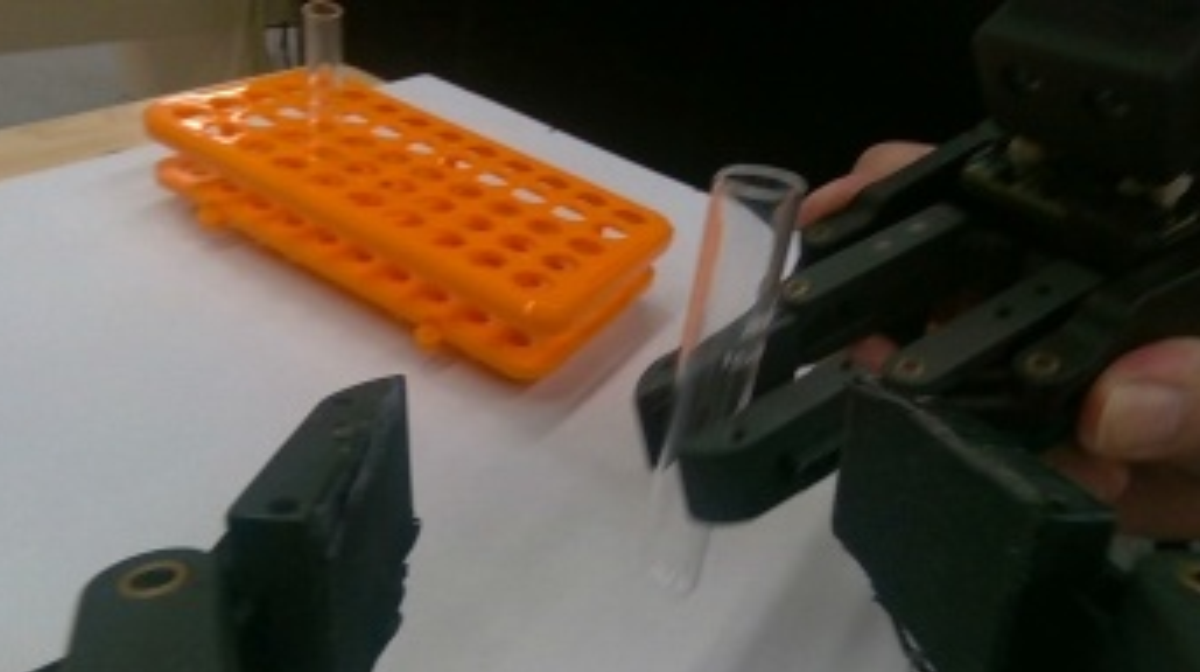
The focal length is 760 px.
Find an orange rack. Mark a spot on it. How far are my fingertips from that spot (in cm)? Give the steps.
Where the fingertips would meet: at (616, 433), depth: about 11.2 cm
Orange rack: at (418, 215), depth: about 33.6 cm
Ahead = object depth - fingertip depth = 33.6 - 11.2 = 22.4 cm
Right of the fingertips: about -6.8 cm
Down from the fingertips: about -9.3 cm
Straight-line distance = sqrt(ahead^2 + right^2 + down^2) = sqrt(22.4^2 + (-6.8)^2 + (-9.3)^2) = 25.2 cm
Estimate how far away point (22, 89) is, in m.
1.443
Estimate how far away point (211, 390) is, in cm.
30.0
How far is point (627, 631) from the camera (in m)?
0.251
